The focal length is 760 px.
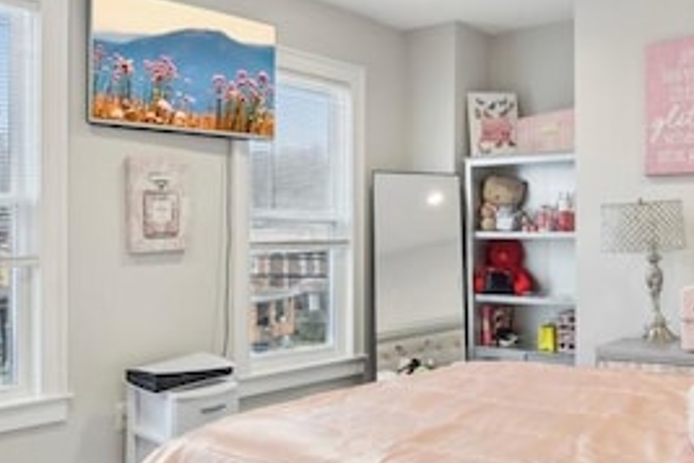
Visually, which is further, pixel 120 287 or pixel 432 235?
pixel 432 235

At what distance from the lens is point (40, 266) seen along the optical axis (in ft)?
10.2

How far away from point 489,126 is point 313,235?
1.33 metres

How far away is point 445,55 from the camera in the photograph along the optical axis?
470 cm

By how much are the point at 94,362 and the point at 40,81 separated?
1.18 m

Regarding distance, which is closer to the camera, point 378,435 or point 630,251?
point 378,435

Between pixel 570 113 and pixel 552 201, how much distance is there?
603mm

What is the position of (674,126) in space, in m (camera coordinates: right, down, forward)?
(1.56, -0.50, 3.51)

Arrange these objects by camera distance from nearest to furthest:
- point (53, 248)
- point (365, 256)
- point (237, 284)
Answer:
point (53, 248) < point (237, 284) < point (365, 256)

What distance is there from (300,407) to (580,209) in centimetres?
232

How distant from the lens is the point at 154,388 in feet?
10.6

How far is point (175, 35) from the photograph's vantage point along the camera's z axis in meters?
3.51

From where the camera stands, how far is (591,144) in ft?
12.5

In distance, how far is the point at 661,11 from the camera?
3.57m

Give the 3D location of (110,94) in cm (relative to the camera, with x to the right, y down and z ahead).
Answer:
(-99, -58, 328)

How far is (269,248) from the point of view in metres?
4.06

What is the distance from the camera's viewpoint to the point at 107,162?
10.9 ft

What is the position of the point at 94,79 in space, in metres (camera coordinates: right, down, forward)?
(-1.04, -0.63, 3.24)

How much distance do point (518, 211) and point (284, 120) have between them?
1587 millimetres

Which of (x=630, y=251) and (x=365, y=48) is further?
(x=365, y=48)

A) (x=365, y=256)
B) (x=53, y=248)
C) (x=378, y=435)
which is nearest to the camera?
(x=378, y=435)

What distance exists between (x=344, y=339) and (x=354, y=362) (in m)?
0.15

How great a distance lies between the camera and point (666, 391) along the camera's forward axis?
2136 millimetres
